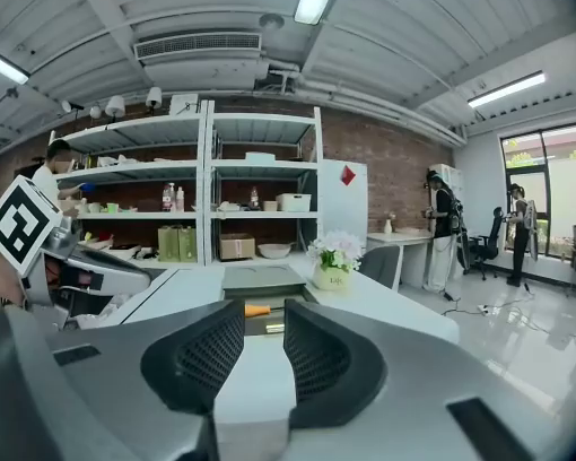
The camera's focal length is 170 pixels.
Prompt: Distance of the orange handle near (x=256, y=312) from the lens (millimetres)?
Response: About 379 mm.

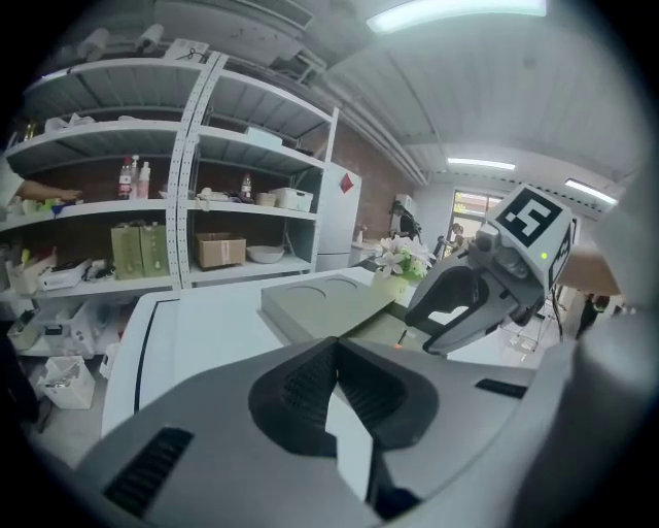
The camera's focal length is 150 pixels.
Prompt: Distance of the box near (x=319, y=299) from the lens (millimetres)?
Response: About 291 mm.

